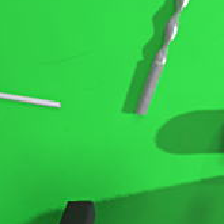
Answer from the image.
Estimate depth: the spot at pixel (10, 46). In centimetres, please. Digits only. 22.2
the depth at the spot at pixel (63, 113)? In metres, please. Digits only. 0.236
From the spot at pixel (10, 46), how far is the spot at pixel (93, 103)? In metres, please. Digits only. 0.058
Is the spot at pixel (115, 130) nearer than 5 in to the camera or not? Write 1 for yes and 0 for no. 0
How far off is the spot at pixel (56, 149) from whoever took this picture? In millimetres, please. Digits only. 250
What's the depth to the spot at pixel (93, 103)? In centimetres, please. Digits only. 23.0
